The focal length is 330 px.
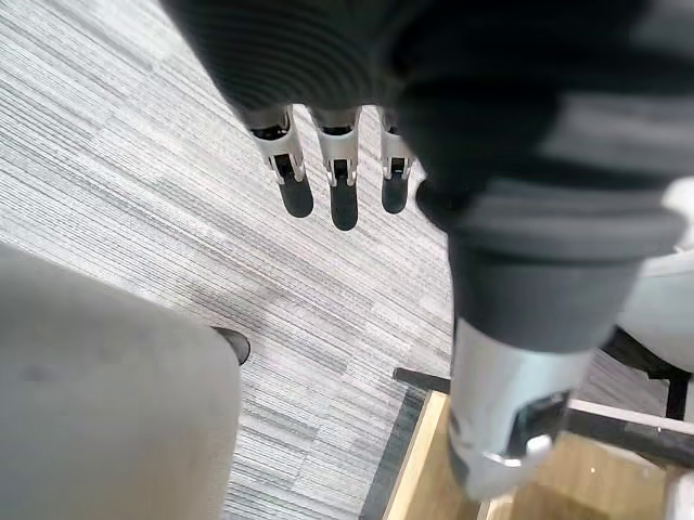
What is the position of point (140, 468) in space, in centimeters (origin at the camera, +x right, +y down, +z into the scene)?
(-7.2, 6.7, 11.0)

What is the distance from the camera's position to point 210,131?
58.6 cm

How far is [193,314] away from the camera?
538 mm

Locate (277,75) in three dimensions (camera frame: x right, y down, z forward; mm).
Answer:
(-17, -43, 72)

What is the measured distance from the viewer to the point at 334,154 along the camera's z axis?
140 mm

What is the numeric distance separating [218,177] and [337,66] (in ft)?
1.914

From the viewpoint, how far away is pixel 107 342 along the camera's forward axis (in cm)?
11.0

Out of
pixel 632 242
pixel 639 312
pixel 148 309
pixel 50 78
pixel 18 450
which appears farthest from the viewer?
pixel 639 312

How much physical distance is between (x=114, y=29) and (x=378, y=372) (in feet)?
2.495

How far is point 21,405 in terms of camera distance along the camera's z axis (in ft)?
0.262

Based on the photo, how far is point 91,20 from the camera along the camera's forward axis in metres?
0.527

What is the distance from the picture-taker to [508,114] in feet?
0.153

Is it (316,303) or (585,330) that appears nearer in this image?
(585,330)

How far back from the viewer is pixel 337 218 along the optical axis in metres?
0.187

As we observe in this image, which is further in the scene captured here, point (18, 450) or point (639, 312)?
point (639, 312)

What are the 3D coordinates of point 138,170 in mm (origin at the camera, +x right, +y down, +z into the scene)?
(-351, -161, 532)

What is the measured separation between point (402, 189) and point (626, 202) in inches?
4.92

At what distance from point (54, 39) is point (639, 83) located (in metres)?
0.762

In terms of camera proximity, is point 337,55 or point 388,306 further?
point 388,306

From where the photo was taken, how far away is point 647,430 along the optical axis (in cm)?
28.8

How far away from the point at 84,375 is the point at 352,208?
13.2cm

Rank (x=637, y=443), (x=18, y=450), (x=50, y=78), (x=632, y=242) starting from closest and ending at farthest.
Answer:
(x=632, y=242), (x=18, y=450), (x=637, y=443), (x=50, y=78)

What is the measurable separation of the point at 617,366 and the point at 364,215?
2.728 feet
